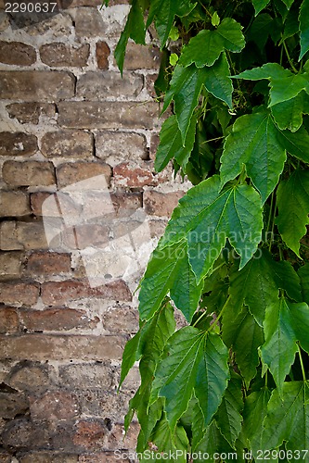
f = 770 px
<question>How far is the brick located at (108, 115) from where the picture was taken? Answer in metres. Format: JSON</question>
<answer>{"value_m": 1.901}</answer>
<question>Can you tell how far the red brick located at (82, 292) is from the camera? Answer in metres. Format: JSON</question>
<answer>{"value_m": 1.955}</answer>
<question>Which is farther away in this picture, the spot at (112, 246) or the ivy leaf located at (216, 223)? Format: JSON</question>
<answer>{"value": "spot at (112, 246)"}</answer>
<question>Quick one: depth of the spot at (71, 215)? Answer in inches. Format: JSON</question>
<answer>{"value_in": 76.2}</answer>
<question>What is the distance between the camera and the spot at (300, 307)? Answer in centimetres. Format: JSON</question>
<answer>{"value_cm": 140.2}</answer>
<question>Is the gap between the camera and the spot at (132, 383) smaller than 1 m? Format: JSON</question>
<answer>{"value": false}</answer>
